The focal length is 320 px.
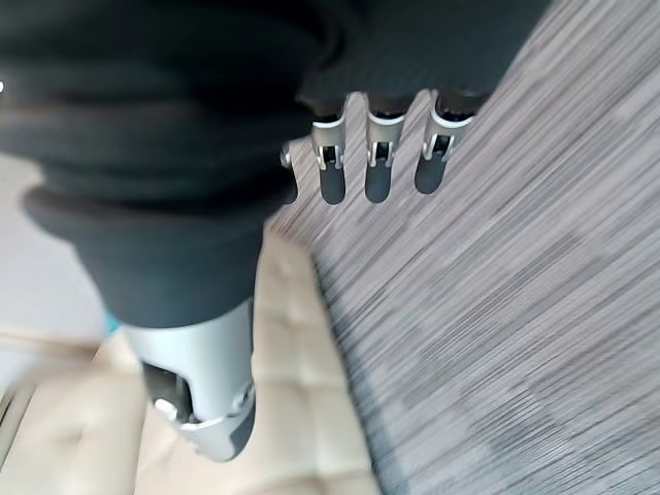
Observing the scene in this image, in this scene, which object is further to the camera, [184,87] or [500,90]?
[500,90]

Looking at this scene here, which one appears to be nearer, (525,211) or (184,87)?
(184,87)

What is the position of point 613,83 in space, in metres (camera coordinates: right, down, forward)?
(0.614, -0.372, 0.664)

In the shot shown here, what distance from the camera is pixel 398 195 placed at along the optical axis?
1.017 m

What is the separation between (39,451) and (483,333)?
1.155m

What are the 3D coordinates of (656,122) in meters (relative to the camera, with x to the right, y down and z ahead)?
(0.627, -0.260, 0.588)

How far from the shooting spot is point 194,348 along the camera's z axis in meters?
0.060

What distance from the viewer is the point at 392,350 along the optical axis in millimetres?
840

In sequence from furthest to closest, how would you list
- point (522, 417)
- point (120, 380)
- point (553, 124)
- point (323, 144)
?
point (120, 380)
point (553, 124)
point (522, 417)
point (323, 144)

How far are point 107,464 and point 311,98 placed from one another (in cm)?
112.6

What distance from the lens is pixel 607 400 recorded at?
0.517m

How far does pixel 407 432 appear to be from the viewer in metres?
0.739

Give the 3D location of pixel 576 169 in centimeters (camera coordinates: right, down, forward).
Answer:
(53.0, -19.0, 66.2)

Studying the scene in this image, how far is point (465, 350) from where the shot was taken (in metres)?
0.709

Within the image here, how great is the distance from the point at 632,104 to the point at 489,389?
0.623m

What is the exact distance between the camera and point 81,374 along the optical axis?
3.355 feet

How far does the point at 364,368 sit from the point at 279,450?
0.370 metres

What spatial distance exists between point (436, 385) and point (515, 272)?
0.296 metres

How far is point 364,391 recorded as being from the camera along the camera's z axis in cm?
85.8

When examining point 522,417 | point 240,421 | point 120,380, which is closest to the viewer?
point 240,421

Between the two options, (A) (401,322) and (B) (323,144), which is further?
(A) (401,322)

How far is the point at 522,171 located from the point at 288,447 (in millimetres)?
766

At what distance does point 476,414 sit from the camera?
651 mm
